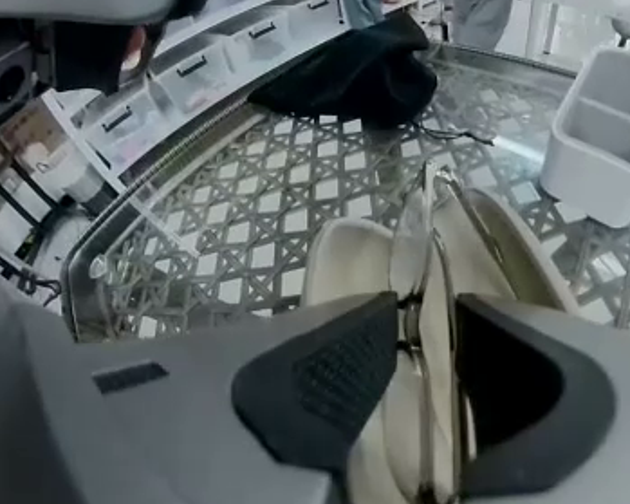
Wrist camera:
depth of the surface at (587,9)
(Unit: mm) Tell me briefly. -> 397 millimeters.
I'd like to know which is nearer the camera: the surface at (351,183) or the surface at (585,261). Tell me briefly. -> Looks like the surface at (585,261).
Measure how much further back the surface at (222,67) is relative to the surface at (322,156). (Unit: mm) Tell me briefly. -> 1157 millimeters, approximately.
For the log: distance between the surface at (466,158) and the surface at (585,261)? (Unit: mm) Tell me briefly. -> approx 142 millimeters
